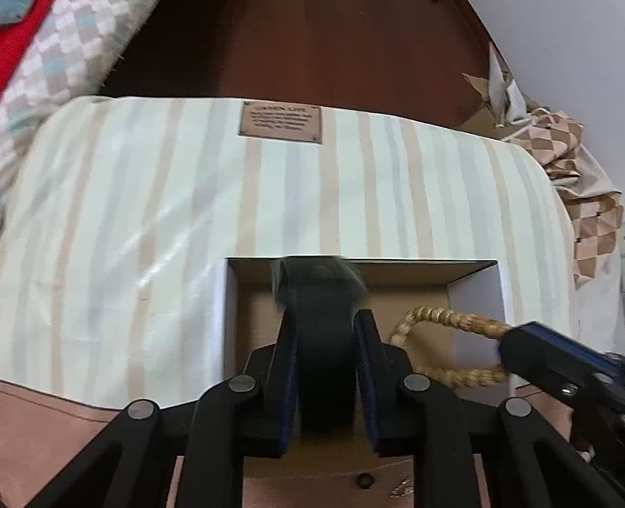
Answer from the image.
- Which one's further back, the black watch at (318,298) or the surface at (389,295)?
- Probably the surface at (389,295).
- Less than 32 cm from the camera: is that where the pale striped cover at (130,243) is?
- yep
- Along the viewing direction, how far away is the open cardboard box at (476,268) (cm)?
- Roughly 22 cm.
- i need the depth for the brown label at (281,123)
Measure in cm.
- I'd estimate 29 cm.
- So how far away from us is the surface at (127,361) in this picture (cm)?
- Roughly 21 cm.
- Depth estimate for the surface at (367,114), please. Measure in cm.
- Depth: 31 cm.
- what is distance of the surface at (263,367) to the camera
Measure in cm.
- Estimated at 10 cm.
